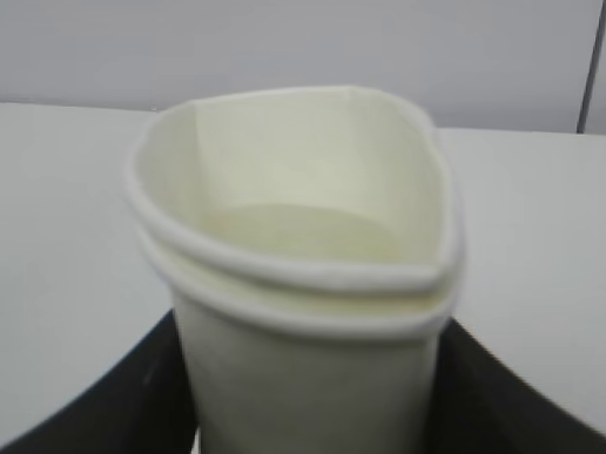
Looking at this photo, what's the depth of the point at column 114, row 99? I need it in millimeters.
roughly 391 mm

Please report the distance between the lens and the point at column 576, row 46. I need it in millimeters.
roughly 295 mm

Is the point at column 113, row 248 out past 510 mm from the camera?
no

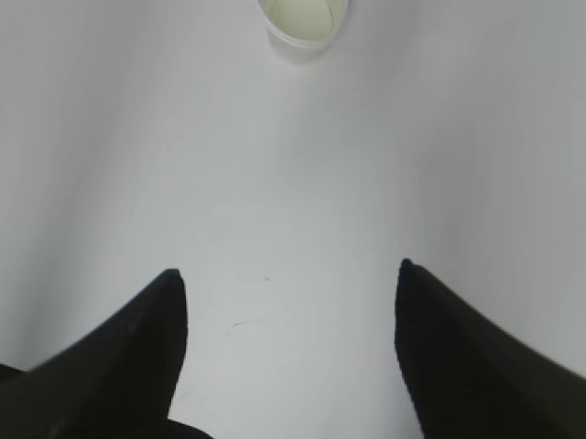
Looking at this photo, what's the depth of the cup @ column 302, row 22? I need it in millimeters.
roughly 391 mm

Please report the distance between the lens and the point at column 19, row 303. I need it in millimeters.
roughly 395 mm

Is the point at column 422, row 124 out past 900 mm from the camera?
no

